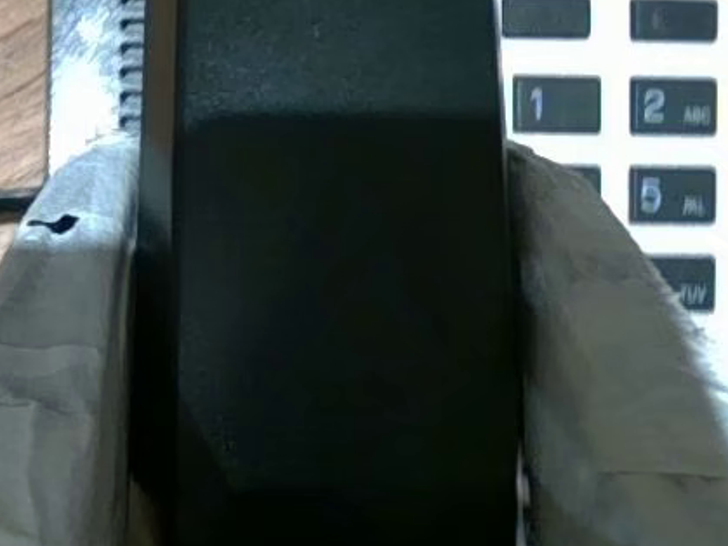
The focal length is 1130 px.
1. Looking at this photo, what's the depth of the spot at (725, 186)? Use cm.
About 19.8 cm
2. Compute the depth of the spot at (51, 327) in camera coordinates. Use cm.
About 8.5 cm
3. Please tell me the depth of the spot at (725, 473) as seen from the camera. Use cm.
About 7.7 cm
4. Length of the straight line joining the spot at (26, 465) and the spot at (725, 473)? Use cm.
About 4.6 cm
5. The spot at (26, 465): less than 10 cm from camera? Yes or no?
Yes
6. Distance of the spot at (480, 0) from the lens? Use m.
About 0.105 m
